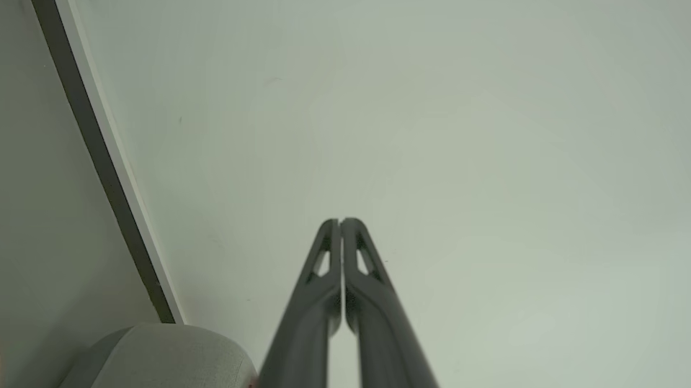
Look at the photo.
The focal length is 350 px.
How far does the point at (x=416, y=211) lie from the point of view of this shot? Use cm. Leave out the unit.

74.7

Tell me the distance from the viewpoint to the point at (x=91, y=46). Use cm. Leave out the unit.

57.1

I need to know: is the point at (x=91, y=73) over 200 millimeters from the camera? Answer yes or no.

yes

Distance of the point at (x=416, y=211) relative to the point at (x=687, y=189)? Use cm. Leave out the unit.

55.1

